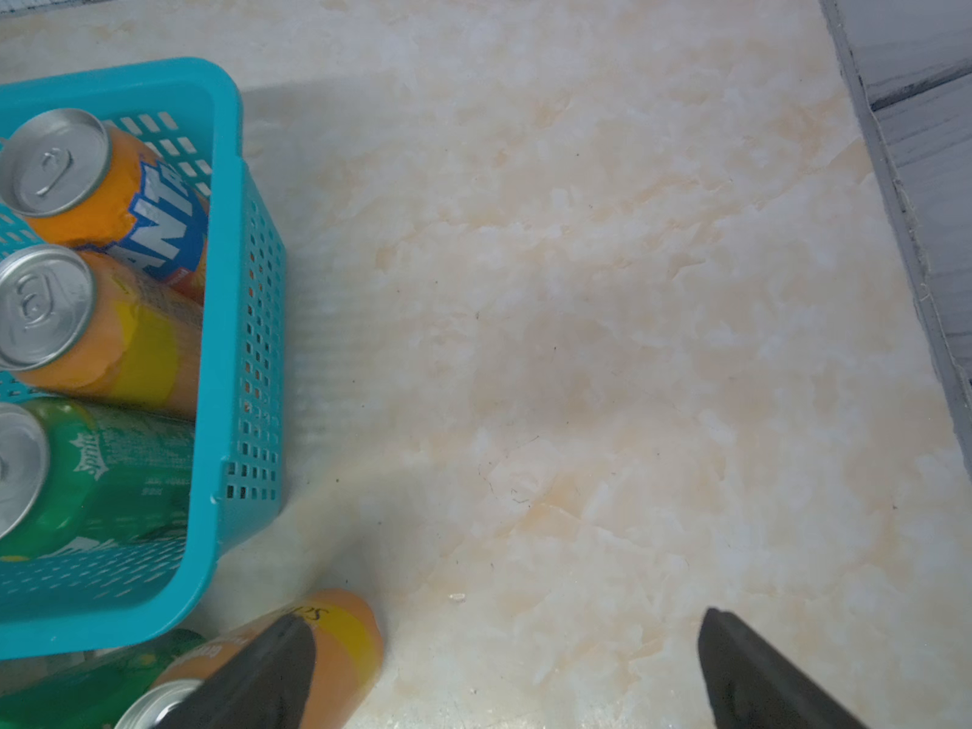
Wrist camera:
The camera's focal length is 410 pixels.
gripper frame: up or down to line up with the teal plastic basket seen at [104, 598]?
down
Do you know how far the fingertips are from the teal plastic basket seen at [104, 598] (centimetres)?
19 centimetres
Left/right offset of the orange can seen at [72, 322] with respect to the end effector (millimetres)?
left: 186 millimetres
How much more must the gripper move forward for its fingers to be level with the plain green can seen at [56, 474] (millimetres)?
66 millimetres
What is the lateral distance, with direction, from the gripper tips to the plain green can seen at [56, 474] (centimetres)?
left: 18 centimetres
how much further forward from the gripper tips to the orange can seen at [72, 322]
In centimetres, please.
10 centimetres
